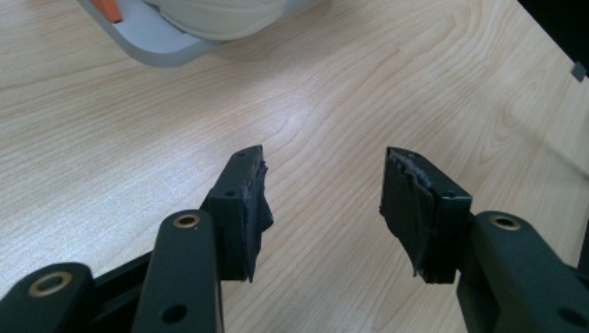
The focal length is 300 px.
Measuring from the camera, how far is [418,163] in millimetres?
91

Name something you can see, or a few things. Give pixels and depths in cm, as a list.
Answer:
- grey tray (149,43): 17.3 cm

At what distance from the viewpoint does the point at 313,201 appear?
0.188 metres

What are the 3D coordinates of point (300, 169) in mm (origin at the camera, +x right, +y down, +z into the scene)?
(4, 2, 193)

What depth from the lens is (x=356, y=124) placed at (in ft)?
0.750

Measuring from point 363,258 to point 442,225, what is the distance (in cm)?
12.0

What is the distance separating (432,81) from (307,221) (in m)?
0.203

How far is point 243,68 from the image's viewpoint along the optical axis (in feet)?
0.678

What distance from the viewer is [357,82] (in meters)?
0.247

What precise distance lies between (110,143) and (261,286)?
0.353ft

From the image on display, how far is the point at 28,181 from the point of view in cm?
13.4

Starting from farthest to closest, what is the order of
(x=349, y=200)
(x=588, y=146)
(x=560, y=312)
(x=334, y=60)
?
1. (x=588, y=146)
2. (x=334, y=60)
3. (x=349, y=200)
4. (x=560, y=312)

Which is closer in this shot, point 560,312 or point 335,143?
point 560,312

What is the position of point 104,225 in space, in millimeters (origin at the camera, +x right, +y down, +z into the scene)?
(-88, 27, 140)

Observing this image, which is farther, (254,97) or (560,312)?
(254,97)

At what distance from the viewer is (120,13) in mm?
167

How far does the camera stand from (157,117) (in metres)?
0.170

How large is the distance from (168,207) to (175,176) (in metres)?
0.017
